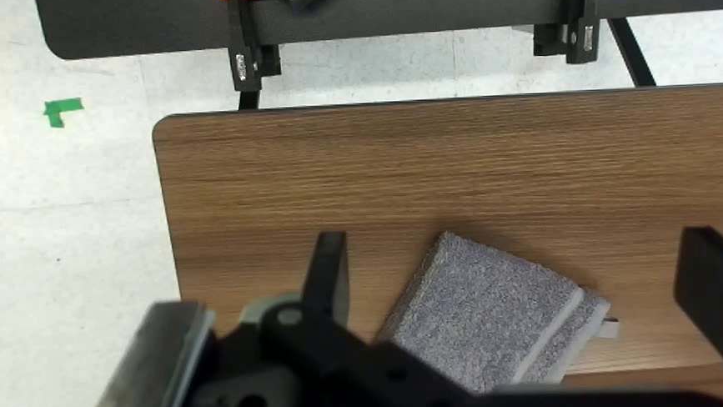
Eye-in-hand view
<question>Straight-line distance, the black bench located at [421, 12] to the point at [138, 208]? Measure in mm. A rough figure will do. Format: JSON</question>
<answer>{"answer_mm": 936}</answer>
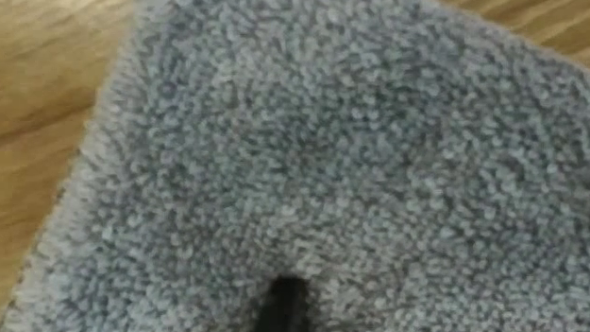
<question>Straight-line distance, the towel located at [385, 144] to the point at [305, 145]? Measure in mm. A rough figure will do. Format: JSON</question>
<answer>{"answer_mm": 19}</answer>
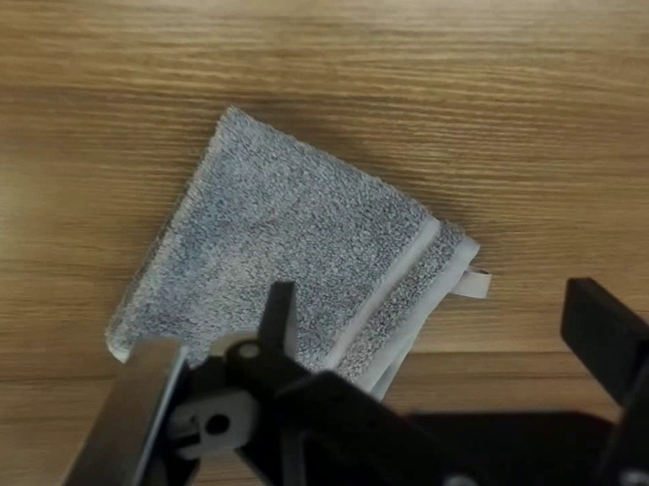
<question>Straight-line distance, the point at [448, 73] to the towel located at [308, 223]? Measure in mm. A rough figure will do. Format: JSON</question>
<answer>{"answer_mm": 128}</answer>
